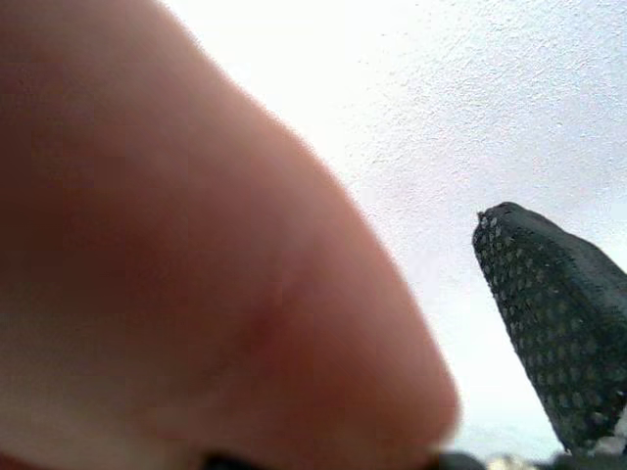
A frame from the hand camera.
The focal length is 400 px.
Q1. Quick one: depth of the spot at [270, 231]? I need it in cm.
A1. Approx. 8.1 cm

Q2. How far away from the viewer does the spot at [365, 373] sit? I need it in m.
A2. Approx. 0.077 m

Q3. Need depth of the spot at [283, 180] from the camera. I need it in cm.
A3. Approx. 11.1 cm

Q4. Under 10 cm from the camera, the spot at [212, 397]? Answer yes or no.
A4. Yes

